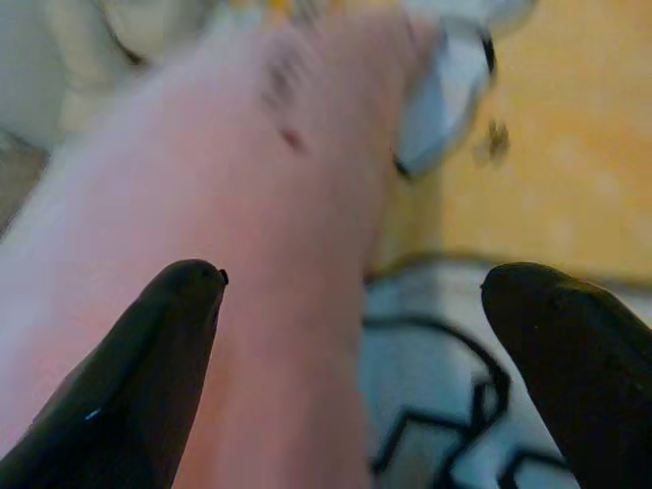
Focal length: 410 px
> Of point (184, 98) and point (488, 18), which sits deeper in the scene?
point (488, 18)
> Of point (551, 269) and point (138, 390), which sits deeper in the scene?
point (551, 269)
> Of point (388, 372) and point (172, 339), which sits deeper in the scene?
point (388, 372)
> What depth would a depth sensor at the camera report for point (545, 350)? I need it in metres. Number only.
0.080
> How far would I have to move to get from point (388, 372) to point (488, 18) in a straight line? I need it in metres. Number only.
0.220
> Based on this photo, what's the distance between point (138, 390) and point (551, 269)? I need it in metres. Number only.
0.082
> Report the point-to-point distance between point (184, 98) and point (545, 350). I need it in metres. Number only.
0.192
